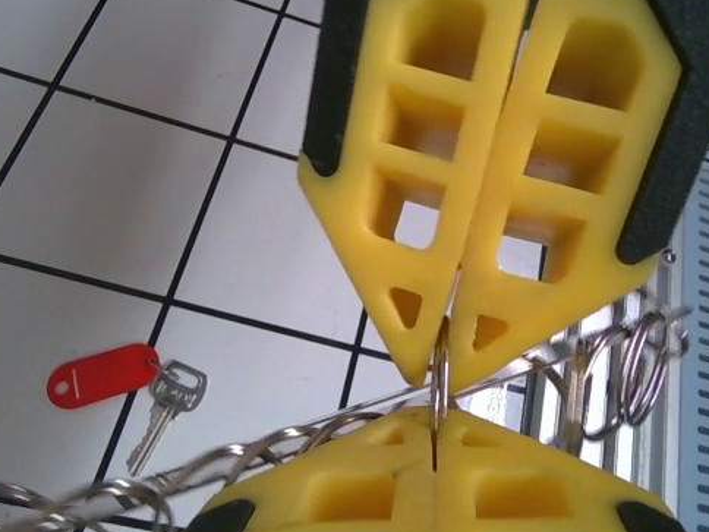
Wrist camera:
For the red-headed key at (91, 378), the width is 0.02 metres.
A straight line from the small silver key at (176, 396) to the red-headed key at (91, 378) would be 0.04 metres long.
